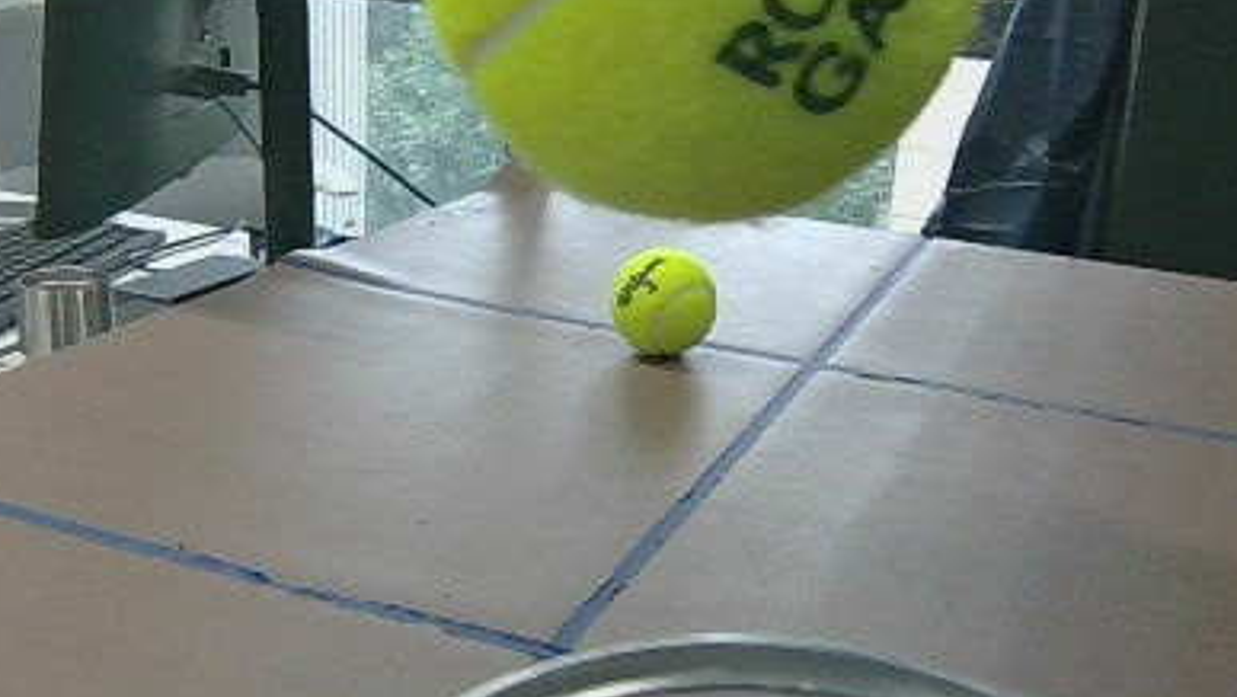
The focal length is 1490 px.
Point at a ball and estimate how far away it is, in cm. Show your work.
Pixel: (660, 302)
Edge pixels: (664, 247), (664, 353)
Size in pixels = 353 − 247 = 106 px
Real size ≈ 6.7 cm
Depth = focal length × real size / size in pixels = 1490 × 6.7 / 106 = 94.2 cm
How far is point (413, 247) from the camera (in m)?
1.165
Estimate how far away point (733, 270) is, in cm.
115.3
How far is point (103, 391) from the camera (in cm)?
81.9
